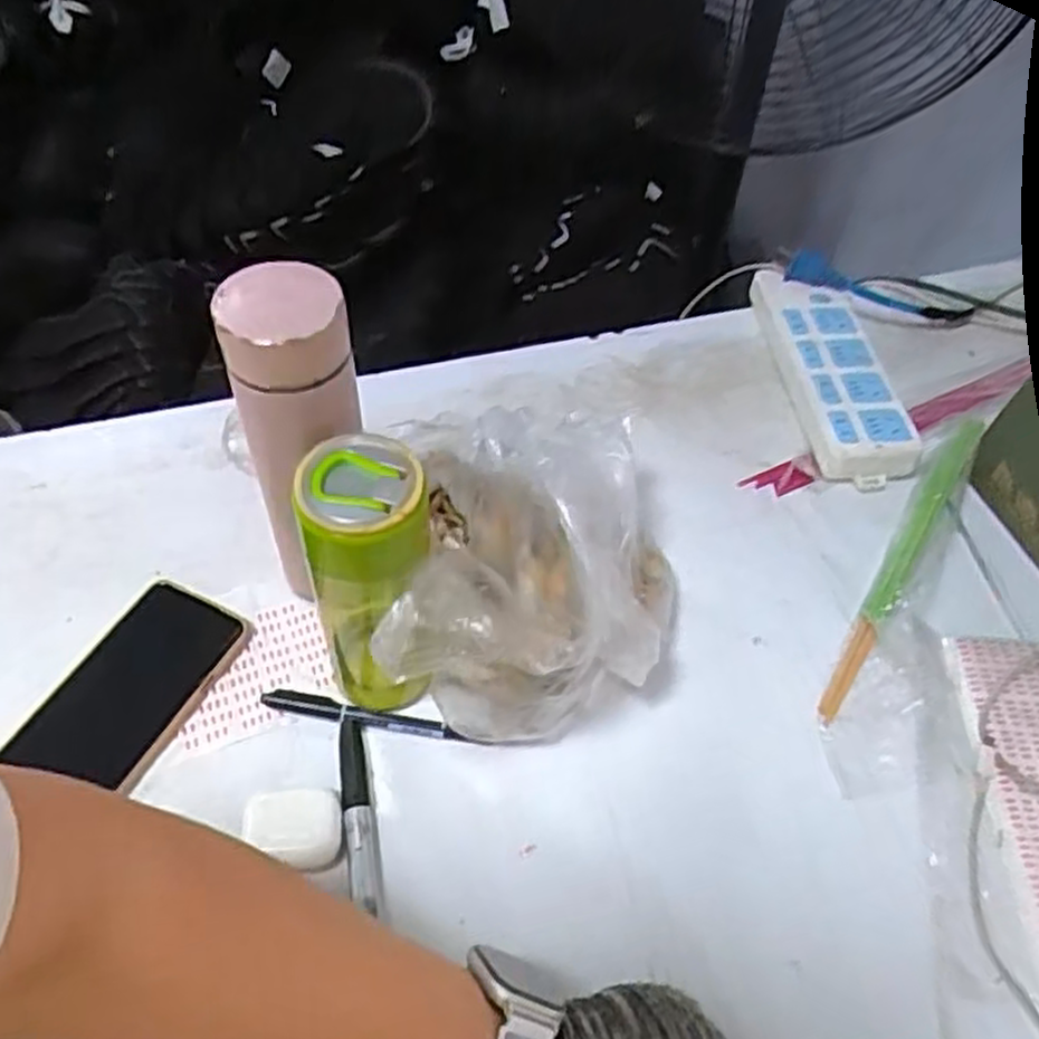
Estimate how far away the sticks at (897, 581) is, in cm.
63.6
